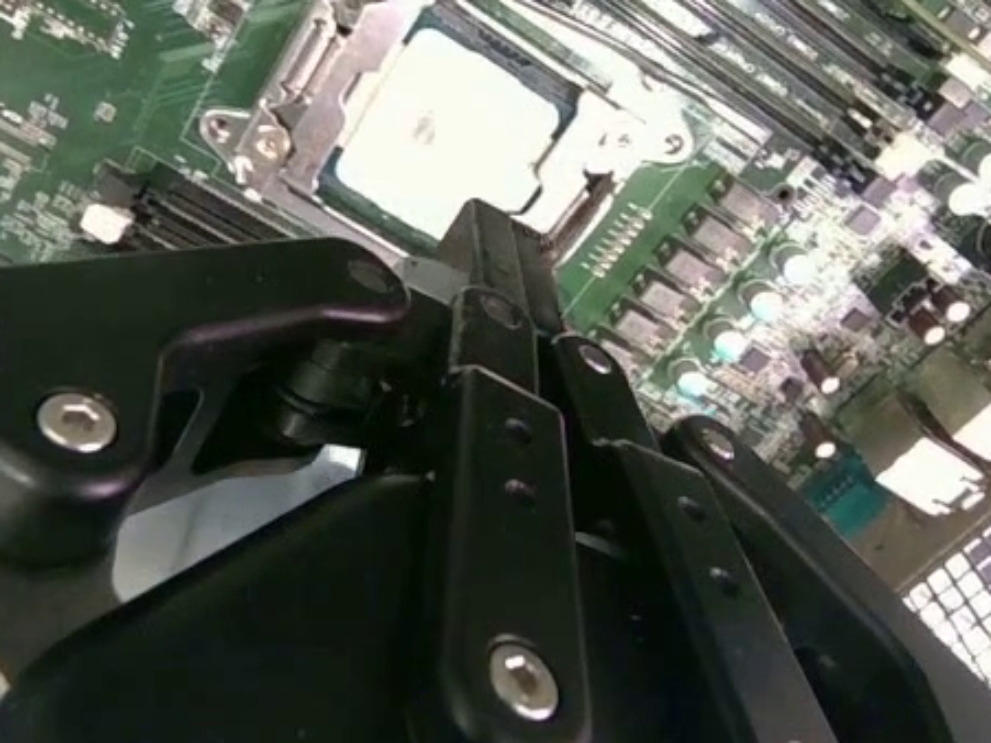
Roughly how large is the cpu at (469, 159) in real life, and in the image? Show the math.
Physical size ~ 4.5 cm
Endpoints: (373, 92), (529, 200)
Size in pixels = sqrt((529 - 373)**2 + (200 - 92)**2) = 190 px
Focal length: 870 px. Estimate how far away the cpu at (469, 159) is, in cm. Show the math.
Depth = focal length * physical size / size in pixels = 870 * 4.5 / 190 = 20.6 cm
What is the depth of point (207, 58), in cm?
20.5
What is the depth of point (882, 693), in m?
0.092
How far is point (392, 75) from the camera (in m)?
0.198
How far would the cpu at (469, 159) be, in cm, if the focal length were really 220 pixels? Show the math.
Depth = focal length * physical size / size in pixels = 220 * 4.5 / 190 = 5.2 cm
